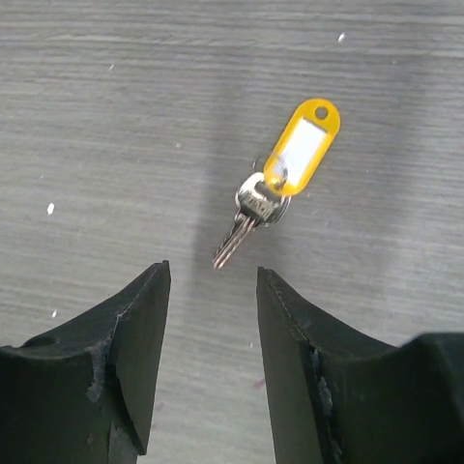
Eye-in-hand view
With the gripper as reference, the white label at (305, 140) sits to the right.
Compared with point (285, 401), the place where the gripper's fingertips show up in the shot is higher.
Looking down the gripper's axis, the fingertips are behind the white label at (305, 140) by 6 cm.
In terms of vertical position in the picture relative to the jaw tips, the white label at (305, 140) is further up.
